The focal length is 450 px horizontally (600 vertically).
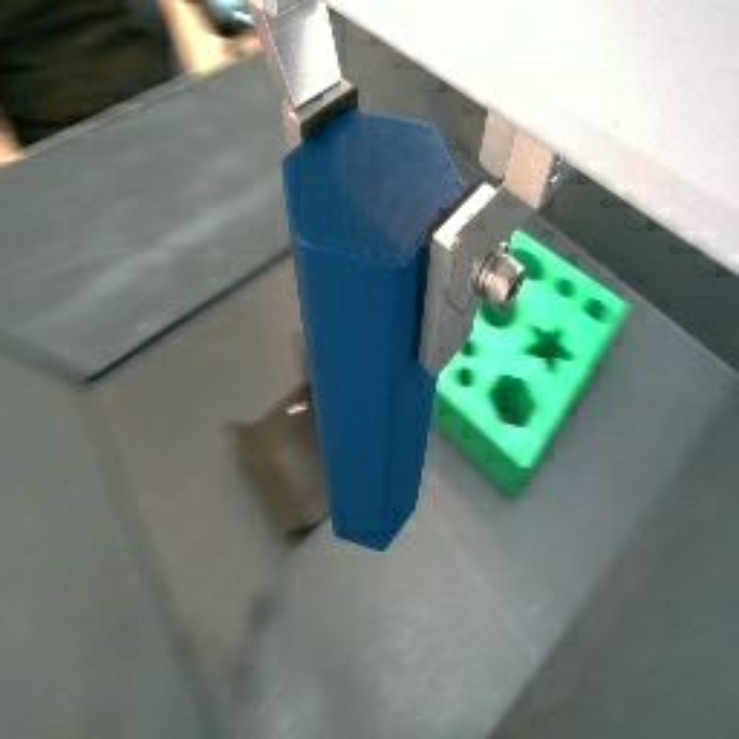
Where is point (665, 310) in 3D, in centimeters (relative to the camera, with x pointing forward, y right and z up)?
(58.9, 40.2, 5.8)

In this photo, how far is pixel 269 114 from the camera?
2.136 feet

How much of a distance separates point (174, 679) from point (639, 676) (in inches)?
14.68

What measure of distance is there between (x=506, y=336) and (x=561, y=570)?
19.4cm

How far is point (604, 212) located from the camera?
616 mm

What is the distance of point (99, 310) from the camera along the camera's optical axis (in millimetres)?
560

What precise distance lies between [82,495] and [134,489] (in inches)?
2.10

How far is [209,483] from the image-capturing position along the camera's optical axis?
1.606ft

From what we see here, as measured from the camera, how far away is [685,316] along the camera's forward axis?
0.573m

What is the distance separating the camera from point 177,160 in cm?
59.8

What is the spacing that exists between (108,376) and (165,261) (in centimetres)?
13.2

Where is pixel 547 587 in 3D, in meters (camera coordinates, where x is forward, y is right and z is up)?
(0.431, 0.179, -0.158)

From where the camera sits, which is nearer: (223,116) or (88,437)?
(88,437)

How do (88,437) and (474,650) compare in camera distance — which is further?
(88,437)

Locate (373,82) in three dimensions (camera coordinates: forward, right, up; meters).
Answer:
(0.723, 0.020, 0.347)

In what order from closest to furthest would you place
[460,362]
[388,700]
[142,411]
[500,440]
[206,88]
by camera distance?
1. [388,700]
2. [500,440]
3. [460,362]
4. [142,411]
5. [206,88]

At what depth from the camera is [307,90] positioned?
138 millimetres

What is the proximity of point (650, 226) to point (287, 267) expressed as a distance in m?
0.487

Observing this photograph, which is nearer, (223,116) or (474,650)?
(474,650)

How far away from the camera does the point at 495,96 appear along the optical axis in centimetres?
8.8

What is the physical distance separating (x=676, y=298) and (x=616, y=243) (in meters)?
0.092

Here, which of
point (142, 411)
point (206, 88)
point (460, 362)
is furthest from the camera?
point (206, 88)

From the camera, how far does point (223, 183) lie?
62.4cm
